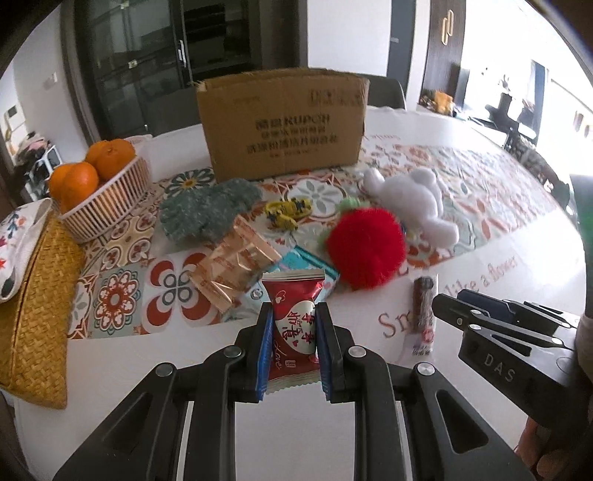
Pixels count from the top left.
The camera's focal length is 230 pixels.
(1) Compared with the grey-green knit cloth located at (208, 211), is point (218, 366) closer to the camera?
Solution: yes
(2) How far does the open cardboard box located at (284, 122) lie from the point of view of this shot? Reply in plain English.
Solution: Estimated at 0.266 m.
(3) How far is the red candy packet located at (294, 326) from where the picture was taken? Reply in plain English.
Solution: Approximately 0.107 m.
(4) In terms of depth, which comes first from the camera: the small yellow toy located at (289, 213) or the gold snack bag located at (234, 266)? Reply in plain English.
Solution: The closer one is the gold snack bag.
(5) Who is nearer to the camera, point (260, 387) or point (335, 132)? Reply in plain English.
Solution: point (260, 387)
